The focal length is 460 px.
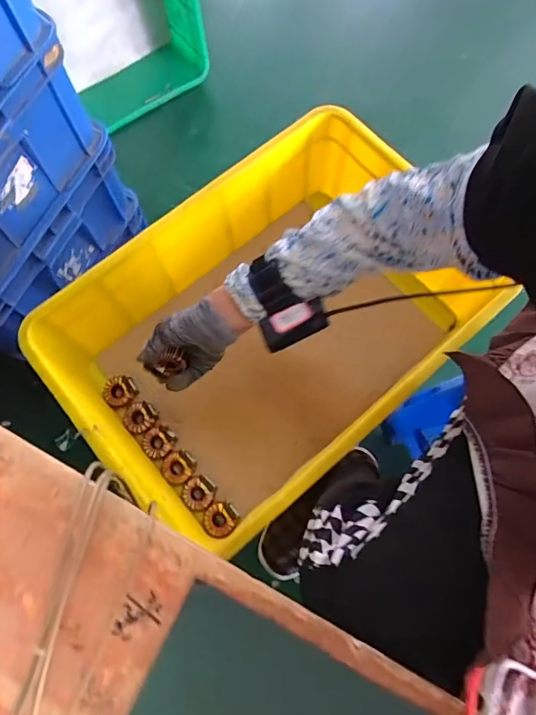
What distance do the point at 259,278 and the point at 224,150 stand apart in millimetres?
942

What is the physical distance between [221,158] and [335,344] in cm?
81.4

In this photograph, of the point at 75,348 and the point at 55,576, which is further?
the point at 75,348

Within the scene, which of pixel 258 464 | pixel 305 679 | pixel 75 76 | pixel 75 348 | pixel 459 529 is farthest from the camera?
pixel 75 76

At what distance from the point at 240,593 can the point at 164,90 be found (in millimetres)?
1338

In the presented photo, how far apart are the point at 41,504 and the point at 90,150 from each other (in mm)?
654

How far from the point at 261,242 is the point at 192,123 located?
0.554m

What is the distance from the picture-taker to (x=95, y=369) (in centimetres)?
77.2

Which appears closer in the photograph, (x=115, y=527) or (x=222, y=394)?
(x=115, y=527)

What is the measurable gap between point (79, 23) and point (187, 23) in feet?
0.947

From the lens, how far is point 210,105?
1237 mm

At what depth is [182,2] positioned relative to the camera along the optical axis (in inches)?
45.46

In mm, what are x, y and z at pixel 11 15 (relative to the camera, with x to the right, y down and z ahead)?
(-308, -410, 550)

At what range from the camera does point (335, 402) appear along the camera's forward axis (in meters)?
0.771

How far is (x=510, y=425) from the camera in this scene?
375 millimetres

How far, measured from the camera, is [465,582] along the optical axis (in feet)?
1.723

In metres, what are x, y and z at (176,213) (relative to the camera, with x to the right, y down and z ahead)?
(-0.128, -0.202, 0.644)

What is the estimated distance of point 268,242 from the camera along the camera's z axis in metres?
0.886

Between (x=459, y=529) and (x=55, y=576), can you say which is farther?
(x=459, y=529)

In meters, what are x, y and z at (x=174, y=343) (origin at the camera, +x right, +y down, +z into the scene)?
(-0.104, -0.016, 0.512)

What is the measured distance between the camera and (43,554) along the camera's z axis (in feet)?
0.968

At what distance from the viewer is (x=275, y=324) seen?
460mm

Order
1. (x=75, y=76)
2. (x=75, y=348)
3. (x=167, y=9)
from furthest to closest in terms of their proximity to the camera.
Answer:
(x=75, y=76) → (x=167, y=9) → (x=75, y=348)
